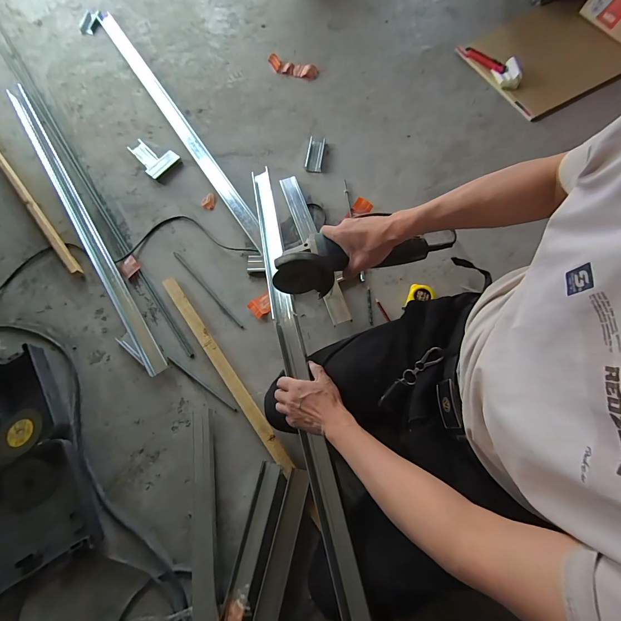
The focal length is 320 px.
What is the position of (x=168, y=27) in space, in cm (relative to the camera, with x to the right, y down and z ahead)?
(-52.7, -104.8, 118.1)

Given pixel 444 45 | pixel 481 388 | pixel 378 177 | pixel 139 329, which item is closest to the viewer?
pixel 481 388

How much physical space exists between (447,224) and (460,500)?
37.1 centimetres

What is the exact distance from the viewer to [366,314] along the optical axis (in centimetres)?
82.4

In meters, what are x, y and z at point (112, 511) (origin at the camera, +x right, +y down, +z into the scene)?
(-0.446, 0.451, 0.717)

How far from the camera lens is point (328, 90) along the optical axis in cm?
108.2

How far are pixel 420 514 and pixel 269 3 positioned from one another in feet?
5.504

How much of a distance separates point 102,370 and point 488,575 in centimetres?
88.0

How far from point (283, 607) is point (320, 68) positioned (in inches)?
58.84

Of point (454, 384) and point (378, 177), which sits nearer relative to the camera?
point (454, 384)

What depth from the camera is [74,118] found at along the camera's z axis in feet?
3.534

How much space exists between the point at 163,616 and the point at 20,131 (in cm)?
147.0

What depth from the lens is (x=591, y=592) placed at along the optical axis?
0.215m

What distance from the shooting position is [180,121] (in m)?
1.031

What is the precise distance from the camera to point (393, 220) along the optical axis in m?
0.498

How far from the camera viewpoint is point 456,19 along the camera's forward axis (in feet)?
3.788

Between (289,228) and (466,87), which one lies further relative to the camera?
(466,87)

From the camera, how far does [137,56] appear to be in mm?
1123

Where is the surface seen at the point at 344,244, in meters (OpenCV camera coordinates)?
(0.057, -0.109, 0.529)

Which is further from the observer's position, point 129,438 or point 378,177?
point 378,177

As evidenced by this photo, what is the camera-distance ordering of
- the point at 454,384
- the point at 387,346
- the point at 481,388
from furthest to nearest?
the point at 387,346 → the point at 454,384 → the point at 481,388

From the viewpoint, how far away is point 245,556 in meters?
0.665

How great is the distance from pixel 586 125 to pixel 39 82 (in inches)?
70.81
